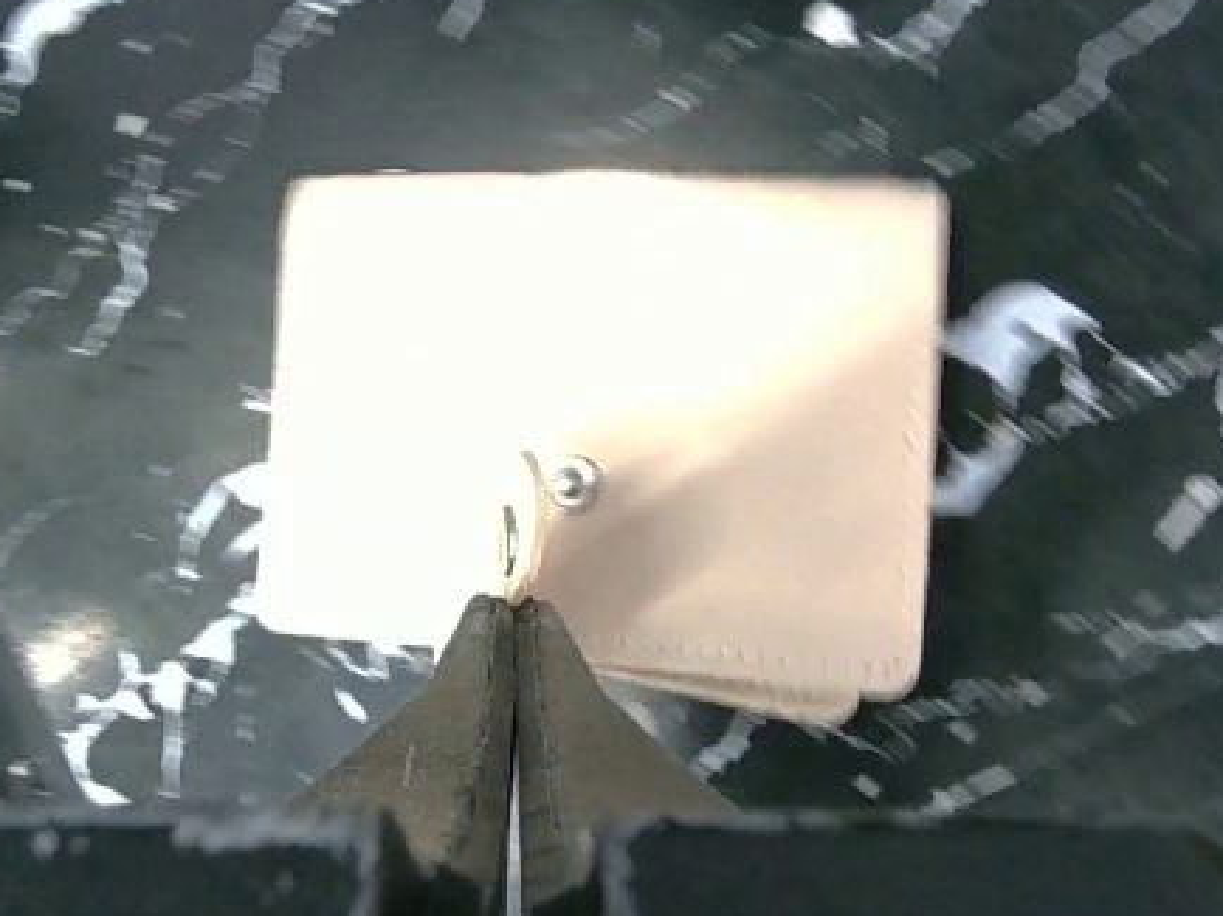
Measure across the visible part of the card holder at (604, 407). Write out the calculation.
Real span ~ 11.0 cm
Edges: (273, 413), (931, 457)
Span in pixels = sqrt((931 - 273)**2 + (457 - 413)**2) = 659 px
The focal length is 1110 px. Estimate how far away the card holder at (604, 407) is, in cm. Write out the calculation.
Depth = focal length * real span / span in pixels = 1110 * 11.0 / 659 = 18.5 cm
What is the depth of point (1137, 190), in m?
0.159
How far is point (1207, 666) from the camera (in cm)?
15.8
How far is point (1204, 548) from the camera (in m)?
0.158
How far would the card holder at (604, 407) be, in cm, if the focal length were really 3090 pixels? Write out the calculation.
Depth = focal length * real span / span in pixels = 3090 * 11.0 / 659 = 51.6 cm
